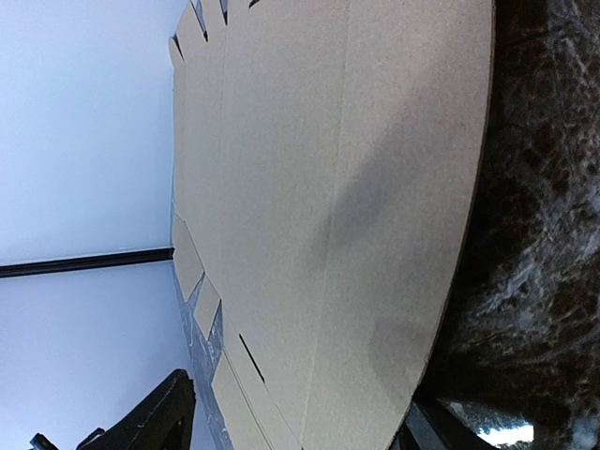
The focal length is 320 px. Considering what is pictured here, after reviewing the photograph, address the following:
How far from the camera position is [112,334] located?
2.644ft

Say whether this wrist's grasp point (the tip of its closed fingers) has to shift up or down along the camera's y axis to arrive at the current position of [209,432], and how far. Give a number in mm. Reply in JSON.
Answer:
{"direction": "down", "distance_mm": 511}

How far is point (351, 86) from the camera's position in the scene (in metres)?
0.095

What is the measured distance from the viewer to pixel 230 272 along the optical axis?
25.9cm

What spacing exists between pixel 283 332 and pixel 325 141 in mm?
106

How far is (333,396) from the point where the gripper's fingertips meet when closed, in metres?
0.043

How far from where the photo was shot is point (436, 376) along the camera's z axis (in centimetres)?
8.0

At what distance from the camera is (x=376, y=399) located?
98 millimetres

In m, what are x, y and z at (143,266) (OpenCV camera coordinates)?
(-0.474, 0.132, 0.955)

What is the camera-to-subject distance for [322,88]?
11.0 centimetres

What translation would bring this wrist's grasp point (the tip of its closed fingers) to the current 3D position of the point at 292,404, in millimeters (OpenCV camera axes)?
(0, 55, 78)

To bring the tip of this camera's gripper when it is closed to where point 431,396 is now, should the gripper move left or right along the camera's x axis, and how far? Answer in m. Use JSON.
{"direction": "right", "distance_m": 0.038}

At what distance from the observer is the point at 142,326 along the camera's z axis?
0.851 meters

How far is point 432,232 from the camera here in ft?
0.241

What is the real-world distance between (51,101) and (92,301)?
634 millimetres

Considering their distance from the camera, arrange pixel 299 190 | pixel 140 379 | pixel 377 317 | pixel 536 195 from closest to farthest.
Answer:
1. pixel 536 195
2. pixel 377 317
3. pixel 299 190
4. pixel 140 379

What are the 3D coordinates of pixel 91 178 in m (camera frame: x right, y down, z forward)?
(-0.445, -0.105, 0.615)

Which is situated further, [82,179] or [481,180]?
[82,179]

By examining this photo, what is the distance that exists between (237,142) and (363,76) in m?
0.131

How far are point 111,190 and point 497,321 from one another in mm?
779

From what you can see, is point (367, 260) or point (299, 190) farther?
point (299, 190)

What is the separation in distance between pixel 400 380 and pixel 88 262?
3.390 ft

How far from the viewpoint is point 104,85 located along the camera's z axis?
1.473 feet

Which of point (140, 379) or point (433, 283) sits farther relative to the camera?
point (140, 379)

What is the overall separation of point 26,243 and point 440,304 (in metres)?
1.027

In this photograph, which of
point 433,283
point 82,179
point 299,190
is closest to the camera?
point 433,283

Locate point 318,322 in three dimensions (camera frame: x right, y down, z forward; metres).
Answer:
(0.011, 0.041, 0.132)
